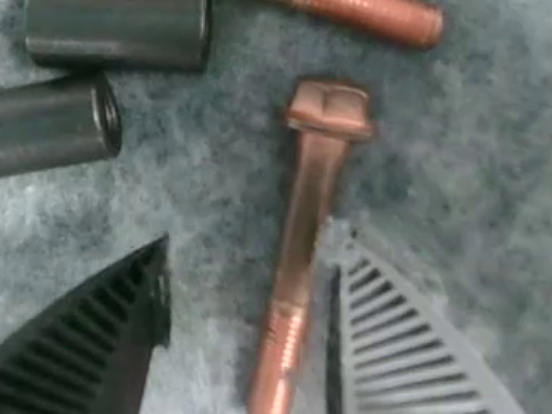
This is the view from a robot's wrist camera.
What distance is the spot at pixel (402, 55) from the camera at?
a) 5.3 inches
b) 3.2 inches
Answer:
a
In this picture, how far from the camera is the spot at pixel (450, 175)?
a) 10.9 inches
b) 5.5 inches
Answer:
b
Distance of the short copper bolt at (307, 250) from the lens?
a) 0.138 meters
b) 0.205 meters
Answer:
a
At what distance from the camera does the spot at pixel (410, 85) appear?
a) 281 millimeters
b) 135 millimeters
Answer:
b
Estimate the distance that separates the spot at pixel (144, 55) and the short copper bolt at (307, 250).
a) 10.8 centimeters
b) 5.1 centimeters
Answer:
b
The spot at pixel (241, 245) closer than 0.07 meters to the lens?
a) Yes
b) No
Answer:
b
